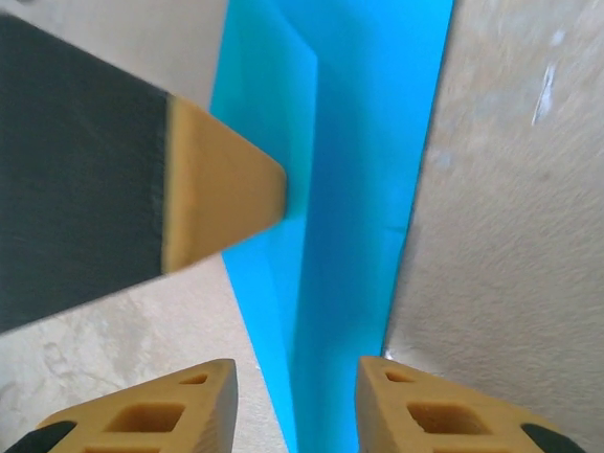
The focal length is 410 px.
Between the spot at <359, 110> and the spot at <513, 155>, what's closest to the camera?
the spot at <513, 155>
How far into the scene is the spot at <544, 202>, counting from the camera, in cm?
around 8.9 centimeters
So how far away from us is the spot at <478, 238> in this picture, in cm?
around 9.8 centimeters
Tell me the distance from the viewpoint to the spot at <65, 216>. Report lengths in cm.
around 7.4 centimeters
